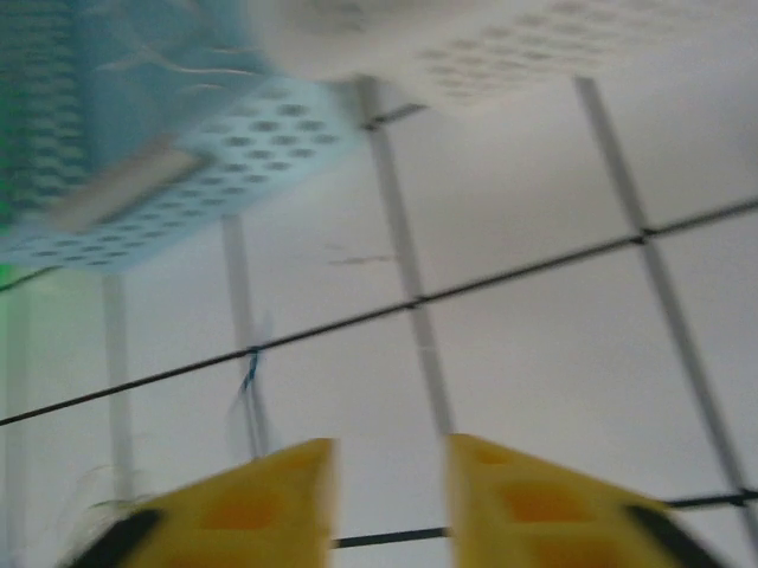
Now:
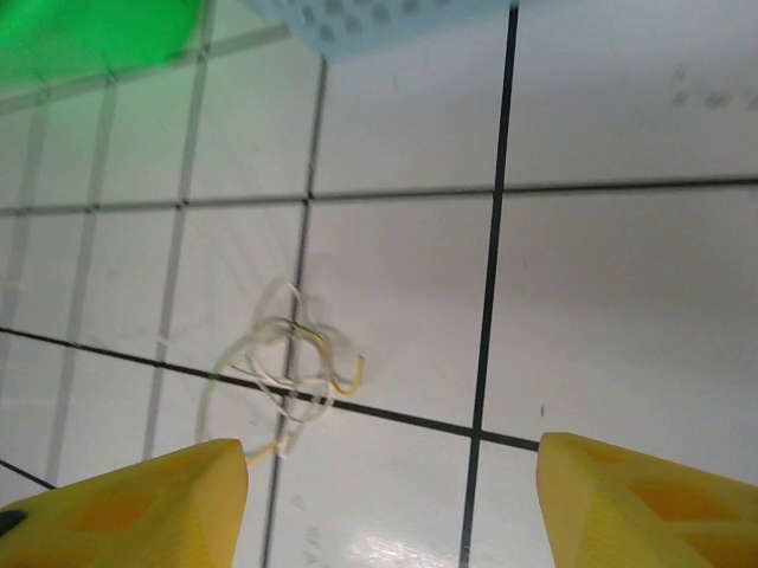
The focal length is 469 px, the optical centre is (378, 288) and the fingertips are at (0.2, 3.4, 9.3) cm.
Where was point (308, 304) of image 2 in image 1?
[133, 478]
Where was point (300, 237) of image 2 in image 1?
[114, 422]
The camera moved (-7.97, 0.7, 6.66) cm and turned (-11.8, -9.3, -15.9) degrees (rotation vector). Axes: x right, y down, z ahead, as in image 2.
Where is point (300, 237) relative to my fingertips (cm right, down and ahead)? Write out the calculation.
Match in image 1: (114, 422)
Lens distortion: small
Corrected for the turn = (114, 422) rotated by (11.8, 9.3, 15.9) degrees = (199, 258)
Parallax in x = 199 - 300 = -101 px
Pixels from centre = 199 - 378 = -179 px
Depth = (focal length · move right - pixels from centre · move ahead) / parallax = (469 · (-7.97) - (-179) · 6.66) / (-101) = (-3737.93 - (-1192.14)) / (-101) = -2545.79 / (-101) = 25.2 cm
Right of the camera = (x - centre x) · depth / focal length = (300 - 378) · 25.2 / 469 = -4.2 cm
Down from the camera = (y - centre y) · depth / focal length = (237 - 288) · 25.2 / 469 = -2.7 cm
From the fingertips = (right, down, depth) - fingertips = (-4.2, -2.7, 25.2) - (0.2, 3.4, 9.3) = (-4.4, -6.1, 15.9) cm
Would the fingertips close on that exact spot? no
